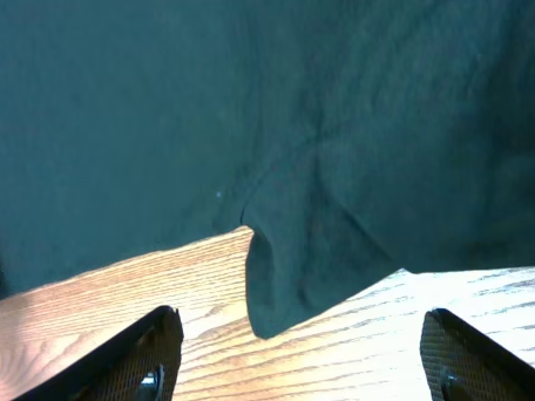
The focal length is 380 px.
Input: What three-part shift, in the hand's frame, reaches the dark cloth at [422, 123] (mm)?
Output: 51mm right, 29mm up and 86mm forward.
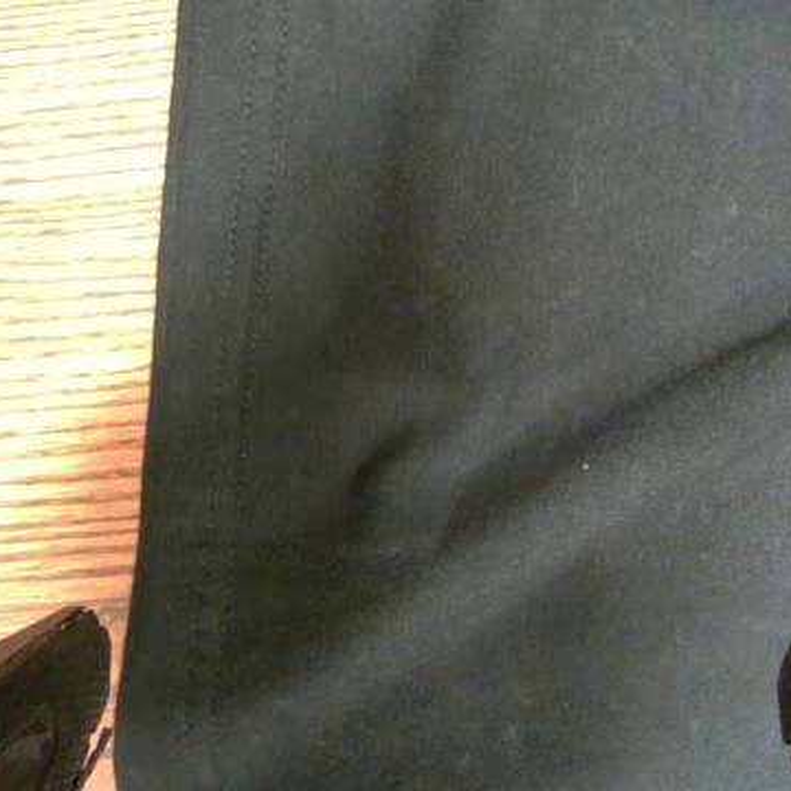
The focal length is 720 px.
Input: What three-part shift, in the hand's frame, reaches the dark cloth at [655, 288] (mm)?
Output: 45mm right, 26mm up and 78mm forward.
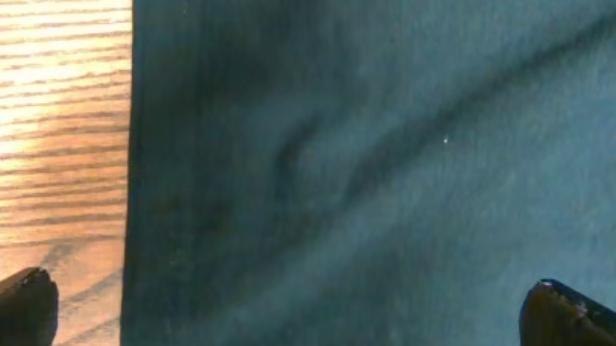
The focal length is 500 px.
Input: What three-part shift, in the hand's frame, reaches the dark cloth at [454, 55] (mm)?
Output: 50mm right, 24mm up and 74mm forward.
